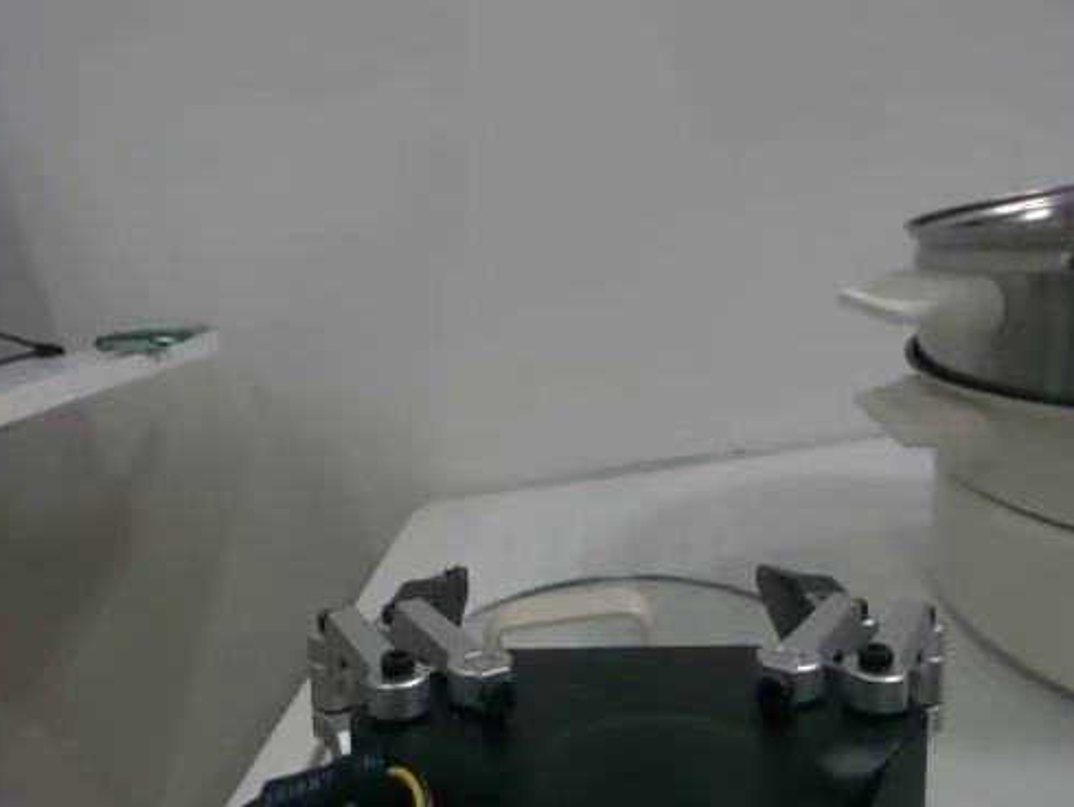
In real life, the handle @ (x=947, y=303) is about 77 mm long.
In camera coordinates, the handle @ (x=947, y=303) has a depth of 313 mm.
